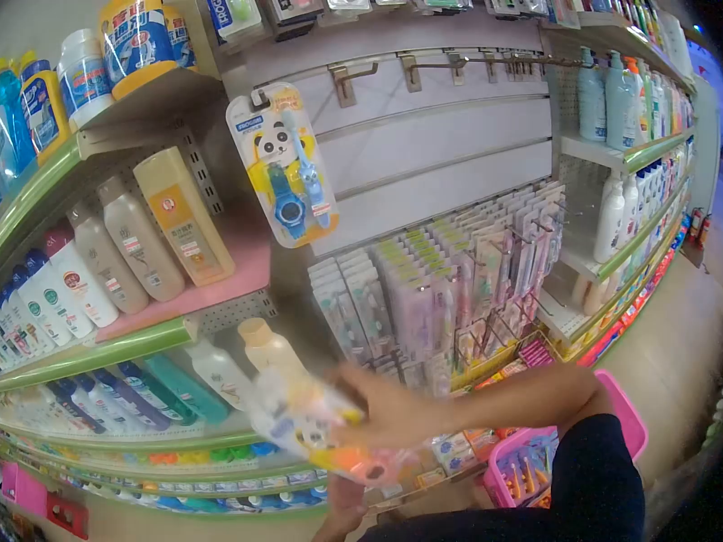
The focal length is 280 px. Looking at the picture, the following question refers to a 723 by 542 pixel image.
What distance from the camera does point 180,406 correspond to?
45.1cm

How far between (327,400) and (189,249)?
9.00 inches

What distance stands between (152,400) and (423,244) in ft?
2.066

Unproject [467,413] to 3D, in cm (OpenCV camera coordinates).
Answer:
(10.9, 14.3, 24.0)

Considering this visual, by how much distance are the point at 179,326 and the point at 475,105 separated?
578mm

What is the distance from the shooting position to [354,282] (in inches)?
17.90

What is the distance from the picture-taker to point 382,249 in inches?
19.46

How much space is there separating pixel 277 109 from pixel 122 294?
32.0 centimetres

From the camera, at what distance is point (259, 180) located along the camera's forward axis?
302 mm

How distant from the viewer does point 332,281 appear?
0.460 m

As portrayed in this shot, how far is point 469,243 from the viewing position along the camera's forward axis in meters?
0.466

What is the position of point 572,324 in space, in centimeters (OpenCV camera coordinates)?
(76.3, 20.0, 78.3)

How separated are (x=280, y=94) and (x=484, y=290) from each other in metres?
0.498

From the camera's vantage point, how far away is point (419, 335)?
1.601 feet

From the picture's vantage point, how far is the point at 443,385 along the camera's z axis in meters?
0.662

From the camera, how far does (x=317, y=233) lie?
364 mm

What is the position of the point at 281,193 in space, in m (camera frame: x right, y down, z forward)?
(-0.094, -0.092, 0.313)
